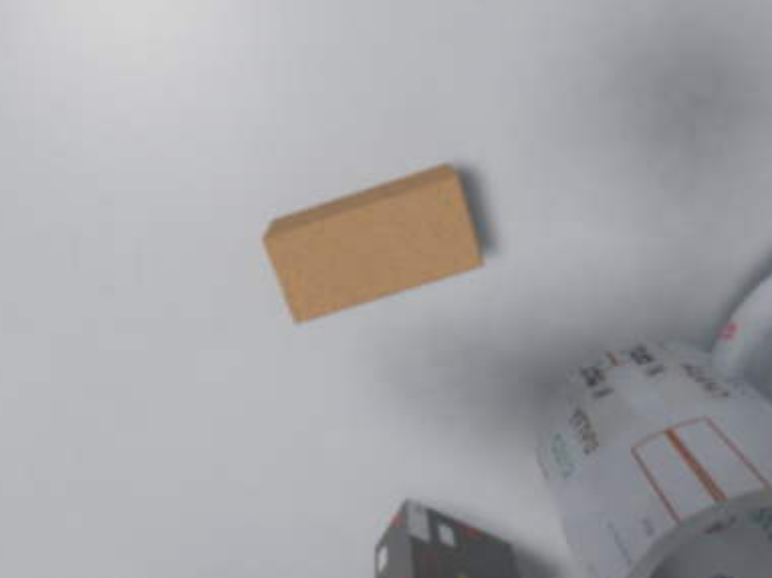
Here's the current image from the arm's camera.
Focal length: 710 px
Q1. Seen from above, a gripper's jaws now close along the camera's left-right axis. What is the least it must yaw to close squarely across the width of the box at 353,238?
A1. ~76 degrees.

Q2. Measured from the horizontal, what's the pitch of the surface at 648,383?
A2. ~89 degrees.

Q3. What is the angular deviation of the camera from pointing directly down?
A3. ~19 degrees.

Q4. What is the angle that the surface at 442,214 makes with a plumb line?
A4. ~90 degrees.

